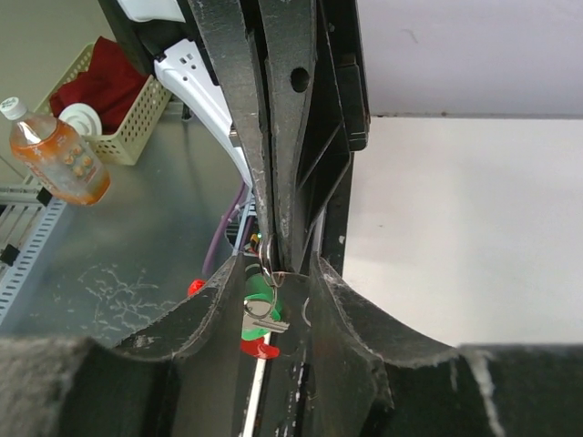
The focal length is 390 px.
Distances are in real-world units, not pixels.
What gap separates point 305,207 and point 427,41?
23.15 inches

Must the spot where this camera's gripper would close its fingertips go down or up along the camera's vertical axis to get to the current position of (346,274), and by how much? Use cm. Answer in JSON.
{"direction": "down", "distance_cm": 6.2}

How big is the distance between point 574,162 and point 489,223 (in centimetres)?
17.9

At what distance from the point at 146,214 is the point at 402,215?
0.413 metres

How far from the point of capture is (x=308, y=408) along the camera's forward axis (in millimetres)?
467

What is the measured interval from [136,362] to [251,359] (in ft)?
1.609

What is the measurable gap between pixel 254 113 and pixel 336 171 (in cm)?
6.1

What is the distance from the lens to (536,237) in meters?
0.547

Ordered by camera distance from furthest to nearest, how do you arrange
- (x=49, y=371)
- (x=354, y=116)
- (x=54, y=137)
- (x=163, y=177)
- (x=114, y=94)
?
(x=114, y=94)
(x=163, y=177)
(x=54, y=137)
(x=354, y=116)
(x=49, y=371)

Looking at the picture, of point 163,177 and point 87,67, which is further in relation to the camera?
point 87,67

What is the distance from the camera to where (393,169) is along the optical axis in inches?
25.36

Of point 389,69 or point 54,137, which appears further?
point 389,69

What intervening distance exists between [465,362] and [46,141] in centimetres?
66.2

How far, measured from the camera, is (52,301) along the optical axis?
1.910ft

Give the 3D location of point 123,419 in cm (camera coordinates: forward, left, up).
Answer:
(3.9, 1.7, -2.0)

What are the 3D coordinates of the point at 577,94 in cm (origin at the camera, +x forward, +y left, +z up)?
(68.1, -49.1, 21.3)

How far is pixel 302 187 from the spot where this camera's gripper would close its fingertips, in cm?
4.0

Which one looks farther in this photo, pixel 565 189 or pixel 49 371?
pixel 565 189

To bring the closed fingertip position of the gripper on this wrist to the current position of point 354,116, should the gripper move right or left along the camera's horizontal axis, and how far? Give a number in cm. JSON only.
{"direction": "right", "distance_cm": 3.7}

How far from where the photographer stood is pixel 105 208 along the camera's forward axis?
0.671 metres

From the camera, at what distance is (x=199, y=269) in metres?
0.581

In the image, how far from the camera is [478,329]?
1.608ft

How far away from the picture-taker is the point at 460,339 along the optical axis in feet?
1.596

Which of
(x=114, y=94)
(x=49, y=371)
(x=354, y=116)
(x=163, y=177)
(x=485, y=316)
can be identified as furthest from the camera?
(x=114, y=94)

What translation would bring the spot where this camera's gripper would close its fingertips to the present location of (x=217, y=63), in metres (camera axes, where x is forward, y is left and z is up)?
(0.005, 0.023, 0.078)

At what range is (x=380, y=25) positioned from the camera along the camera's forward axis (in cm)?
63.6

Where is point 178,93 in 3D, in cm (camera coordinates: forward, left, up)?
(47.9, 14.0, 15.4)
